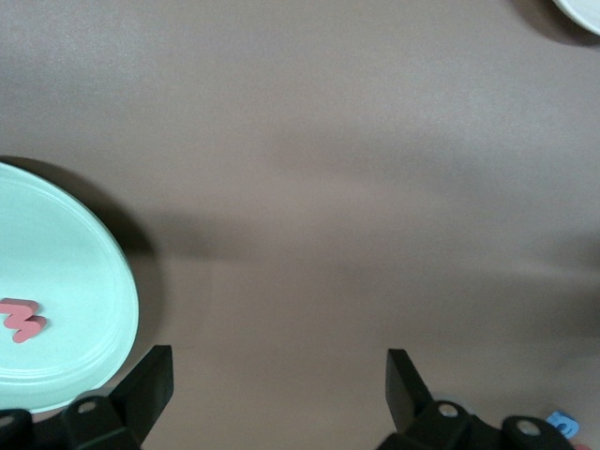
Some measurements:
Input: In order to align with the plate at pixel (63, 262), should the arm translate left or right?
Output: Left.
Input: Given the wrist camera frame, should the end effector be moved up or down to point directly at the plate at pixel (63, 262)?
Output: Up.
Input: How far does the hand need to go straight ahead to be even with the plate at pixel (63, 262)? Roughly is fine.
Output: 10 cm.
